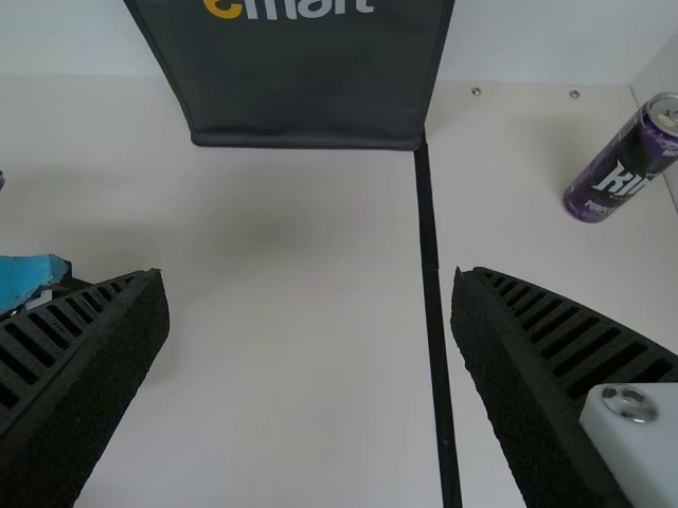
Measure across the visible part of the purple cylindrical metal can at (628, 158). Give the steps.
Actual size ≈ 5.6 cm
Opposite edges: (610, 140), (650, 180)
Size in pixels = √((650 - 610)² + (180 - 140)²) = 57 px
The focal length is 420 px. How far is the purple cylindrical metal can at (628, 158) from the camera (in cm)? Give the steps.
Depth = focal length × actual size / size in pixels = 420 × 5.6 / 57 = 41.3 cm
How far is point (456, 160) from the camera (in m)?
0.536
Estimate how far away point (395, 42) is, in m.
0.406
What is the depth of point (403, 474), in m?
0.383
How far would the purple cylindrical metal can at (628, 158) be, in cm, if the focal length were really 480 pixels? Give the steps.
Depth = focal length × actual size / size in pixels = 480 × 5.6 / 57 = 47.2 cm
